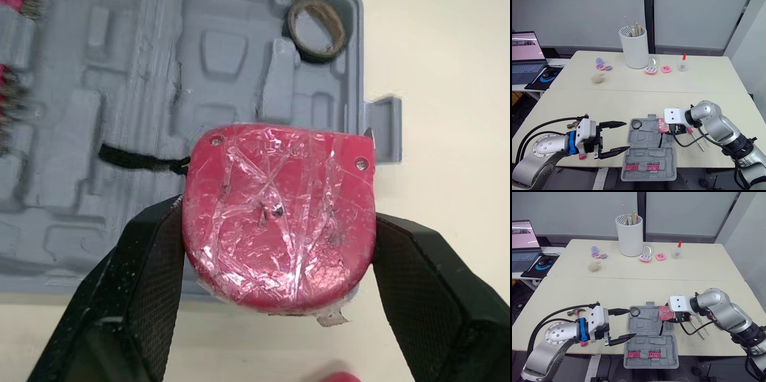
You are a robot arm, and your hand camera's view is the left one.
From the image, the width of the pink tape measure at x=279, y=220 is estimated at six centimetres.
